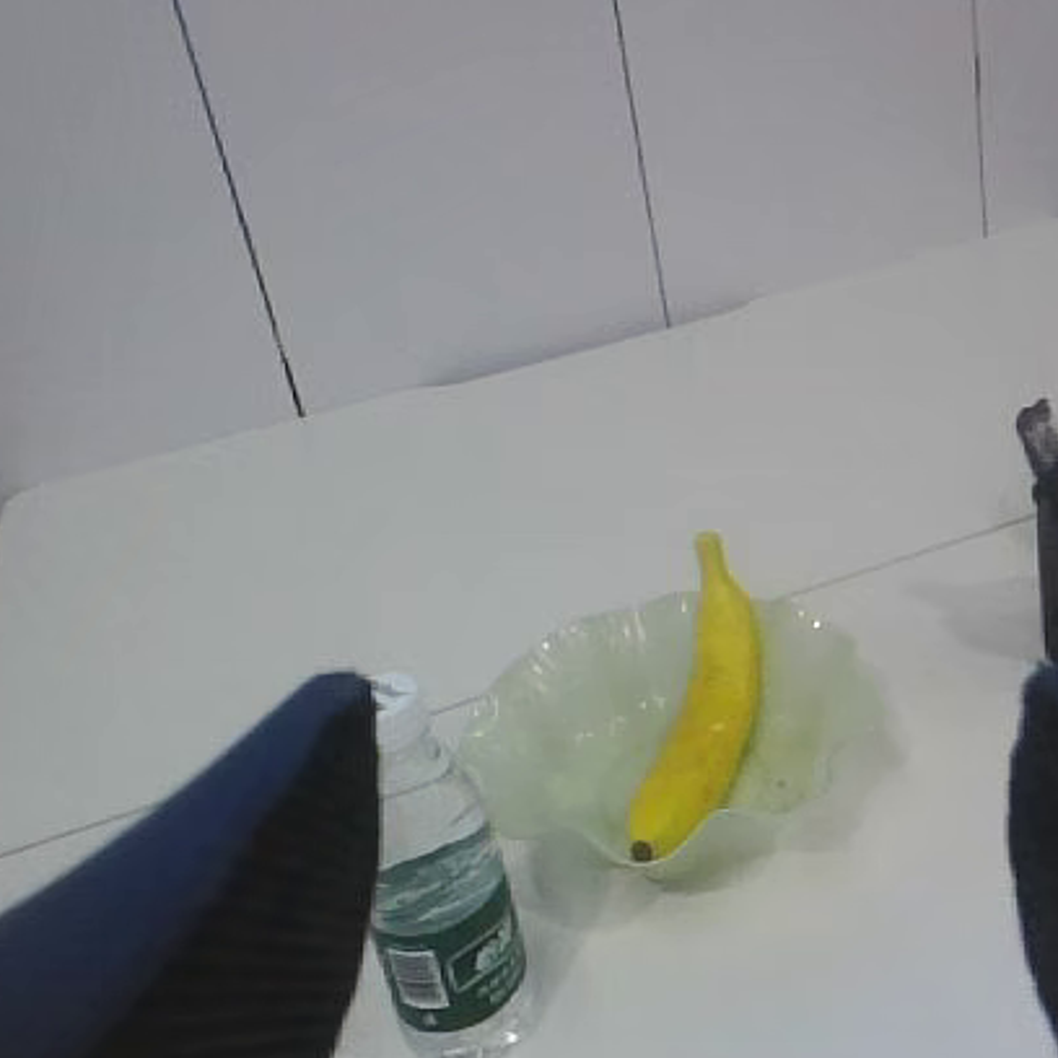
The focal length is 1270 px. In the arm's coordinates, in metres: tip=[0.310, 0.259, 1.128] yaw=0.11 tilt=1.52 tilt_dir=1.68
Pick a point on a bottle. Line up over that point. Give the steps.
Bottle: at (447, 937)
Going straight down, the gripper lands: below the image
Error right in the image ≈ -0.127 m
Error up in the image ≈ 0.286 m
Image right, in the arm's axes = (cos(yaw), sin(yaw)) = (cos(0.11), sin(0.11)) = (0.994, 0.110)
Image up, in the arm's axes = (-sin(yaw), cos(yaw)) = (-0.110, 0.994)
Move = error right × image right + error up × image up = -0.127 × (0.994, 0.110) + 0.286 × (-0.110, 0.994) = (-0.158, 0.270) m
Goal = tip + move = (0.310, 0.259) + (-0.158, 0.270) = (0.152, 0.529) m
Distance to move = √((-0.158)² + 0.270²) = 0.313 m
Lined up before moving (within 0.02 m)? 0.313 ≥ 0.02, so no
